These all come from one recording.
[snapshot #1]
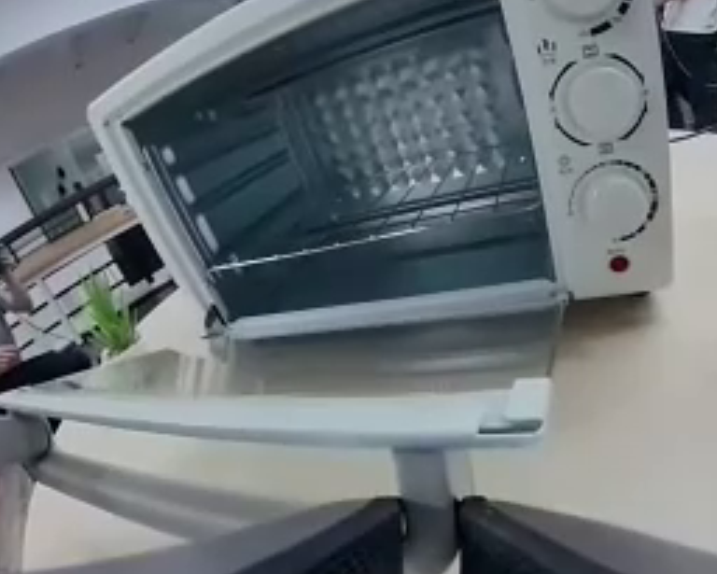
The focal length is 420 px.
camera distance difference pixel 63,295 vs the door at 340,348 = 267.1 centimeters
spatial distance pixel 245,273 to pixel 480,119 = 30.9 centimeters
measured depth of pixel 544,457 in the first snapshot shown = 20.0 centimeters
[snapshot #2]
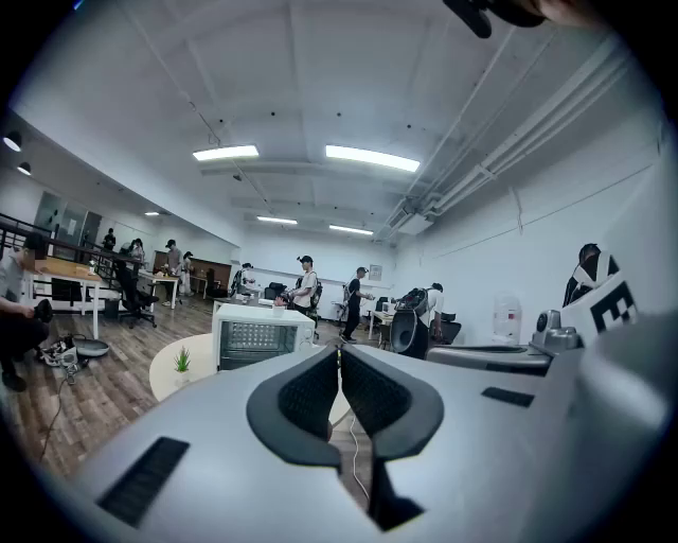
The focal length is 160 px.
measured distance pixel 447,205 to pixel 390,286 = 339.1 centimeters
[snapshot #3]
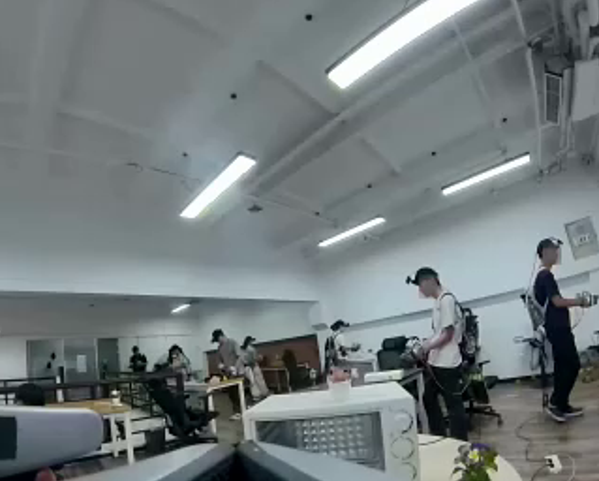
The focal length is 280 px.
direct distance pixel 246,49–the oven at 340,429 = 285.0 centimeters
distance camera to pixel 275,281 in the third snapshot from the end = 39.5 centimeters
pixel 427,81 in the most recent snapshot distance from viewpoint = 267.5 centimeters
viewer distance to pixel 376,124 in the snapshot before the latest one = 180.1 centimeters
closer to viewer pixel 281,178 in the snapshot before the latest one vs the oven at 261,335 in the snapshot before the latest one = the oven at 261,335 in the snapshot before the latest one
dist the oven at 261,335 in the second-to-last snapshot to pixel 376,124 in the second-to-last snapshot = 281.0 centimeters
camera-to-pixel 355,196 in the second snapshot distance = 372.3 centimeters
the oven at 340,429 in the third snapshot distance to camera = 77.5 centimeters
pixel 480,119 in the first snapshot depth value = 45.5 centimeters
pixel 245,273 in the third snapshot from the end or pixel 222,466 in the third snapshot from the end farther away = pixel 245,273 in the third snapshot from the end
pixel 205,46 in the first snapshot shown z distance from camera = 26.5 centimeters
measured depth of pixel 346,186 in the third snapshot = 463.1 centimeters
